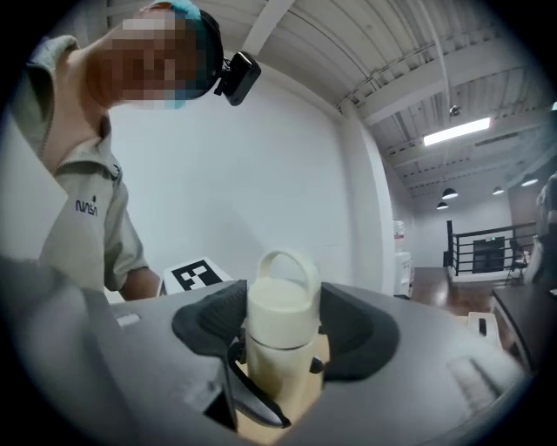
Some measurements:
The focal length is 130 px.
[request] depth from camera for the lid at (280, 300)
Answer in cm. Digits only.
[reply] 7.8
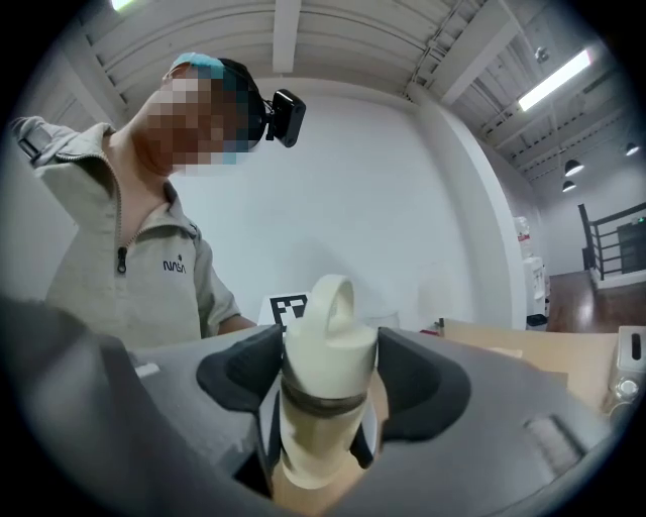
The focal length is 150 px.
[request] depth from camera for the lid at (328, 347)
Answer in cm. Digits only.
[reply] 7.4
